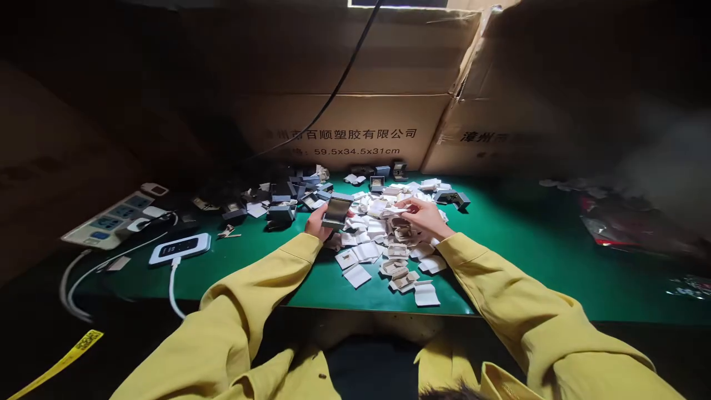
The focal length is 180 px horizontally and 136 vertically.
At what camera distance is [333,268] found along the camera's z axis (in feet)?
1.193

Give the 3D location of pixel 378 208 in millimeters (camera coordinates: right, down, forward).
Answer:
(58, 24, 433)

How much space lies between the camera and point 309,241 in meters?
0.332

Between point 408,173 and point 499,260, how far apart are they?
449mm

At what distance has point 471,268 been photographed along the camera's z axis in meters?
0.302

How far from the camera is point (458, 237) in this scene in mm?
324

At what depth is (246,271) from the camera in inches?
11.64

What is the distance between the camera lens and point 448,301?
0.313 m

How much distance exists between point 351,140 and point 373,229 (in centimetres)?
36.5

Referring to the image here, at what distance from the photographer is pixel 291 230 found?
453 mm

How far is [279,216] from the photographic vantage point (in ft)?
1.412

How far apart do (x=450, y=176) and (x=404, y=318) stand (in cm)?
59.9

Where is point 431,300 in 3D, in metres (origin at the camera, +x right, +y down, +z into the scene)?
(0.135, 0.232, 0.313)

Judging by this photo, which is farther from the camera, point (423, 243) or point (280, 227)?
point (280, 227)

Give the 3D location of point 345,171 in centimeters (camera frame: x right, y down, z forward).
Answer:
(-3.5, -14.7, 66.9)

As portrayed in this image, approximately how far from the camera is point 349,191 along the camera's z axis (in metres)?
0.601

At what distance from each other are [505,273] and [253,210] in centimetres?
57.3

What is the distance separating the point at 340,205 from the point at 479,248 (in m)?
0.270

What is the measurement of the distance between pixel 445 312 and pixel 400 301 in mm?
81
